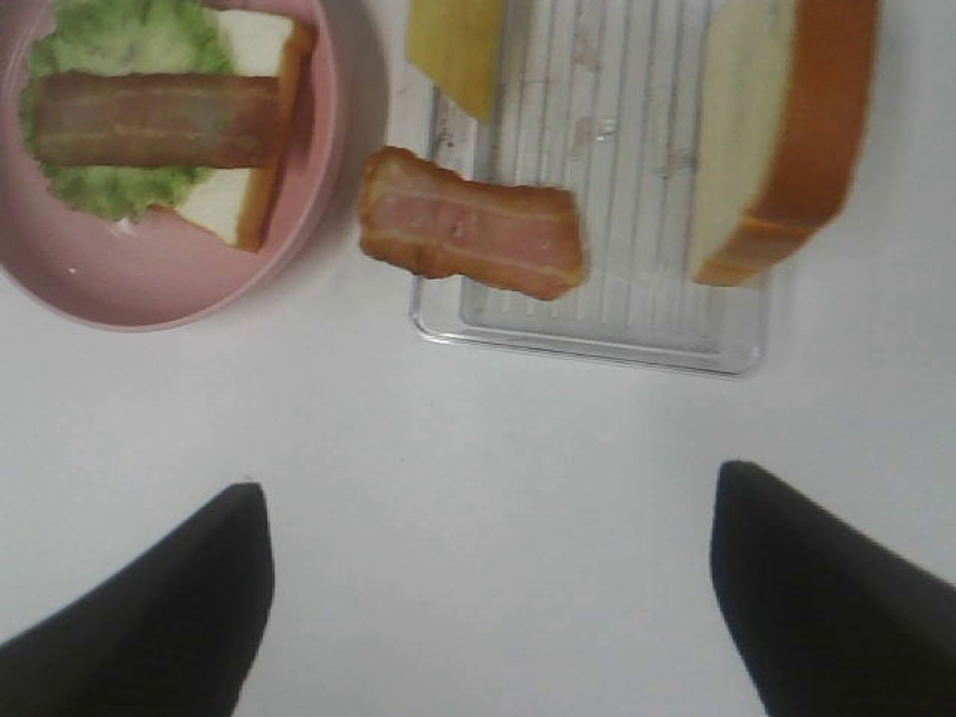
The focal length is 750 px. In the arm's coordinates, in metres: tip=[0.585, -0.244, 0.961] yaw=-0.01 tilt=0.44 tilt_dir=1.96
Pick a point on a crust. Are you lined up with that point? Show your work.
Crust: at (834, 45)
Spot straight below the gripper: (552, 421)
Error right in the image ≈ 0.074 m
Error up in the image ≈ 0.102 m
Image right, in the arm's axes = (cos(yaw), sin(yaw)) = (cos(-0.01), sin(-0.01)) = (1.000, -0.010)
Image up, in the arm's axes = (-sin(yaw), cos(yaw)) = (0.010, 1.000)
Move = error right * image right + error up * image up = 0.074 * (1.000, -0.010) + 0.102 * (0.010, 1.000) = (0.075, 0.101) m
Goal = tip + move = (0.585, -0.244) + (0.075, 0.101) = (0.660, -0.143) m
Length of the move = sqrt(0.075^2 + 0.101^2) = 0.126 m
Lined up (within 0.02 m)? 0.126 >= 0.02, so no
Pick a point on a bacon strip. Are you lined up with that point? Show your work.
Bacon strip: at (439, 224)
Spot straight below the gripper: (552, 421)
Error right in the image ≈ -0.041 m
Error up in the image ≈ 0.079 m
Image right, in the arm's axes = (cos(yaw), sin(yaw)) = (cos(-0.01), sin(-0.01)) = (1.000, -0.010)
Image up, in the arm's axes = (-sin(yaw), cos(yaw)) = (0.010, 1.000)
Move = error right * image right + error up * image up = -0.041 * (1.000, -0.010) + 0.079 * (0.010, 1.000) = (-0.040, 0.079) m
Goal = tip + move = (0.585, -0.244) + (-0.040, 0.079) = (0.545, -0.165) m
Length of the move = sqrt((-0.040)^2 + 0.079^2) = 0.089 m
Lined up (within 0.02 m)? 0.089 >= 0.02, so no
